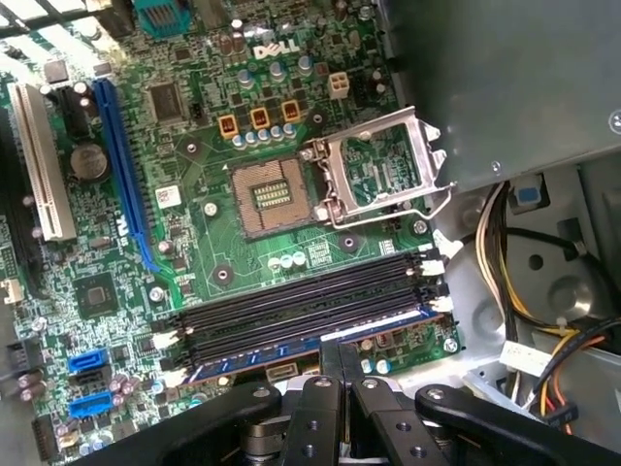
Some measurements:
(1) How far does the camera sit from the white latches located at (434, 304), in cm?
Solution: About 21.1 cm from the camera.
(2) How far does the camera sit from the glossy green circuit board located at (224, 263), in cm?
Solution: About 22.0 cm from the camera.
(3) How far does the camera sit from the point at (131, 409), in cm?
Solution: About 21.5 cm from the camera.
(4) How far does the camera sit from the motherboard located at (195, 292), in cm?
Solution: About 21.9 cm from the camera.
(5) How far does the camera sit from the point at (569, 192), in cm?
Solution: About 24.3 cm from the camera.
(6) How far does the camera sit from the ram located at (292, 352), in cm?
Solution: About 19.1 cm from the camera.
